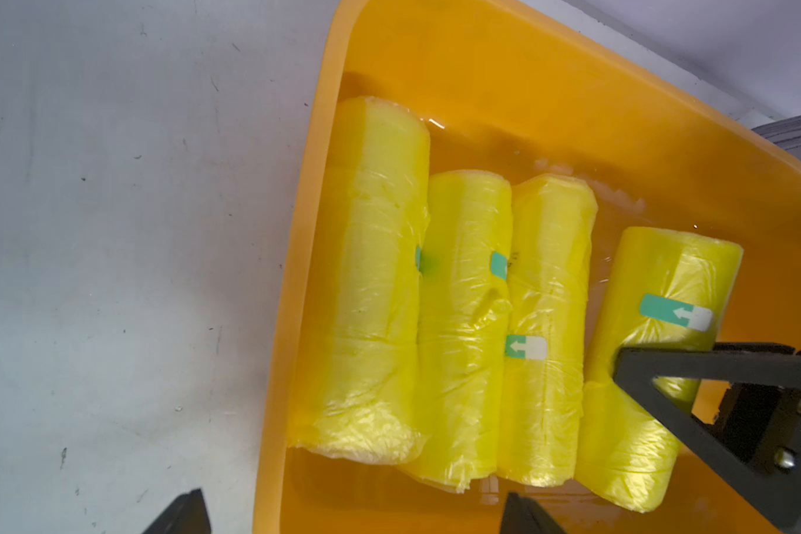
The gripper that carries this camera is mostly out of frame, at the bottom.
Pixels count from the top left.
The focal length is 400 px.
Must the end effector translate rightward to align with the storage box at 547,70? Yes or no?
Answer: yes
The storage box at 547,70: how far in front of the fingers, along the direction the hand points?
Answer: Approximately 6.3 inches.
